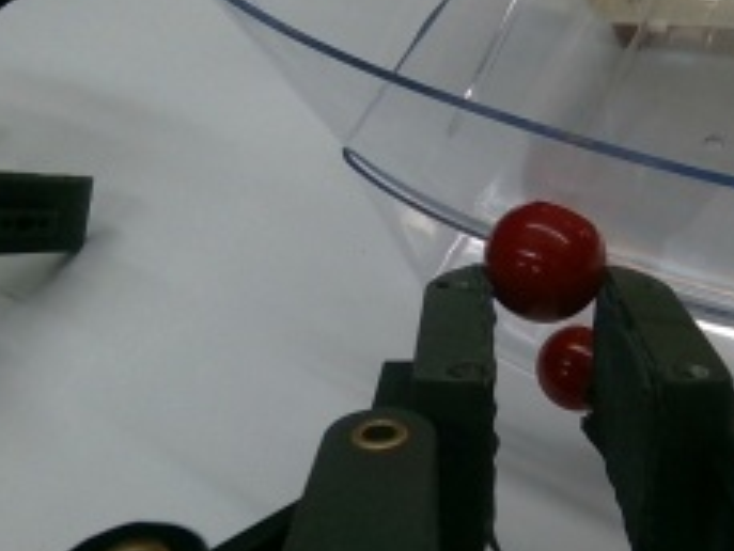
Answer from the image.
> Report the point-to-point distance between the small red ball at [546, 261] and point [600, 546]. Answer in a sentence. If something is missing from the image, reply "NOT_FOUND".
That's roughly 7.9 centimetres.
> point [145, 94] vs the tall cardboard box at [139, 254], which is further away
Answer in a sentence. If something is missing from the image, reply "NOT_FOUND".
NOT_FOUND
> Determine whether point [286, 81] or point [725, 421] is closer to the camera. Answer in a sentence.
Point [725, 421] is the nearer one.
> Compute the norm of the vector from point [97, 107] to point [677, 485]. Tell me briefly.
Straight line: 28.7 centimetres.
